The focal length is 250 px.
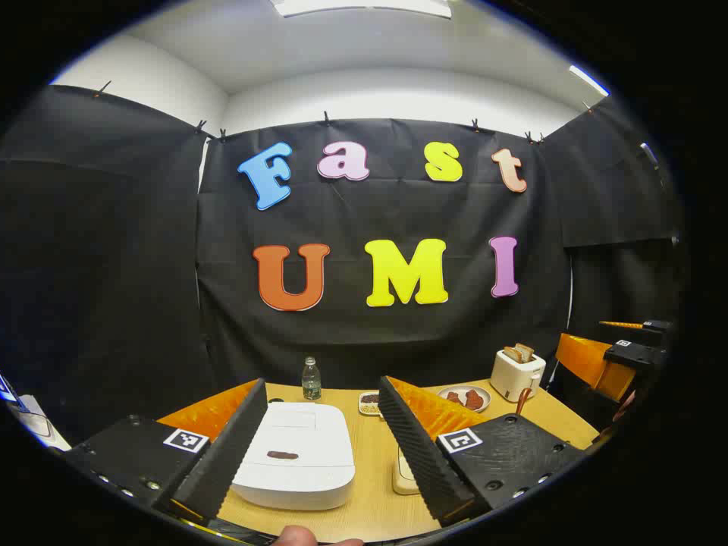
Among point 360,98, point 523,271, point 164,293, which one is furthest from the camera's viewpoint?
point 360,98

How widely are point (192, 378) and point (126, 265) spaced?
0.560m

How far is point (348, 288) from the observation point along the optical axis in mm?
919

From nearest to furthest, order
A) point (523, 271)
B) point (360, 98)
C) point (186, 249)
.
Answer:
1. point (186, 249)
2. point (523, 271)
3. point (360, 98)

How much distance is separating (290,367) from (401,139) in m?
1.219

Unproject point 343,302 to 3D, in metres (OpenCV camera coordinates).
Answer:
(-0.075, 0.130, 0.912)

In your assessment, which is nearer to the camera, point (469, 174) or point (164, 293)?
point (164, 293)

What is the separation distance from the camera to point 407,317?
0.926 meters

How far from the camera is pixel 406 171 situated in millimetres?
944

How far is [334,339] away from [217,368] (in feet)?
1.774

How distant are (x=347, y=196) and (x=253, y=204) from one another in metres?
0.397

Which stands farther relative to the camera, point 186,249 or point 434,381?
point 434,381

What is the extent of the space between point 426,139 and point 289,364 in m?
1.264

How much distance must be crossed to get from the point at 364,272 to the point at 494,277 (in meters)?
0.546

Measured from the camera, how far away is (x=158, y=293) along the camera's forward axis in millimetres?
629

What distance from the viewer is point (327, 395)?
0.720 metres

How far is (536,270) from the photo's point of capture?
86.5 centimetres

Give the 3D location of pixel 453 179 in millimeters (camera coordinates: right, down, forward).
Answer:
(400, -456, 935)

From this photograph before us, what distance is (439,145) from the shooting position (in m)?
0.941

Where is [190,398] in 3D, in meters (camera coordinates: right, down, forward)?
(-0.667, 0.579, 0.654)

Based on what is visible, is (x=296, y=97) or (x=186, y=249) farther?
(x=296, y=97)

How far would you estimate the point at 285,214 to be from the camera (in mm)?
916

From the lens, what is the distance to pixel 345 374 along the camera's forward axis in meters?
0.884
